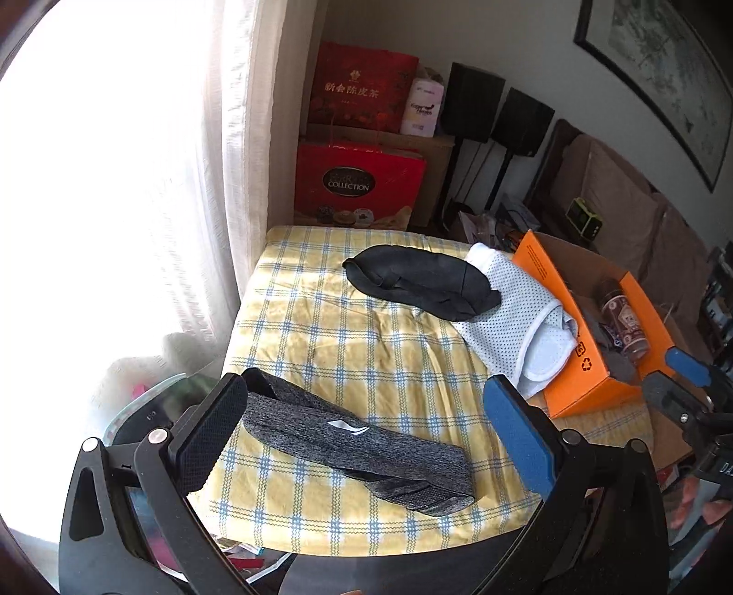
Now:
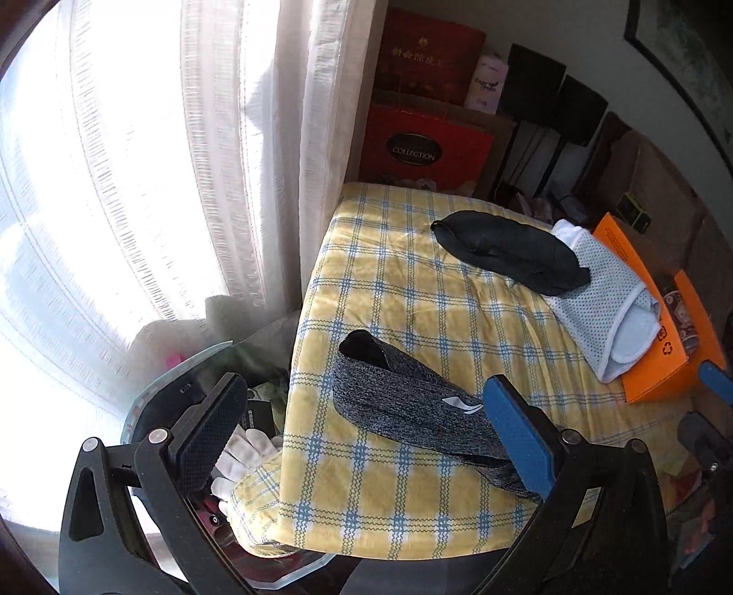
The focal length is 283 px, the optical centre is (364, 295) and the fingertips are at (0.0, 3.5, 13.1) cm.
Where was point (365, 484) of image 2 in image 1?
[269, 489]
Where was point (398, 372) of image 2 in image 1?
[284, 400]
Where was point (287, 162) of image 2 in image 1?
[221, 212]
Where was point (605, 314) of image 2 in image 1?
[515, 335]
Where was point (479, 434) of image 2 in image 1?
[366, 452]
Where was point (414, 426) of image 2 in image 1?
[306, 443]
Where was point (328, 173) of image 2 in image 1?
[249, 225]
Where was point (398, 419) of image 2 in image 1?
[292, 438]
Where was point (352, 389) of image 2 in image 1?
[251, 413]
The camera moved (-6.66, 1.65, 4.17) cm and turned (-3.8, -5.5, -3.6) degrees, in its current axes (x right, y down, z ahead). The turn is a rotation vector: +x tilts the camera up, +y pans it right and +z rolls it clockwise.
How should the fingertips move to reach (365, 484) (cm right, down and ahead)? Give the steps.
Match in image 1: (269, 489)
Lens distortion: too large to triangulate
Estimated depth: about 14.8 cm
Right of the camera: about 0.1 cm
Down from the camera: about 11.9 cm
Offset = (right, down, depth) - fingertips = (0.1, 11.9, 14.8) - (0.0, 3.5, 13.1) = (0.1, 8.4, 1.7) cm
Between the fingers? no
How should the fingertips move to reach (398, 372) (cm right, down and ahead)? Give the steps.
Match in image 1: (284, 400)
Lens distortion: too large to triangulate
Estimated depth: about 16.9 cm
Right of the camera: about 2.1 cm
Down from the camera: about 4.8 cm
Offset = (right, down, depth) - fingertips = (2.1, 4.8, 16.9) - (0.0, 3.5, 13.1) = (2.1, 1.3, 3.8) cm
Between the fingers? no
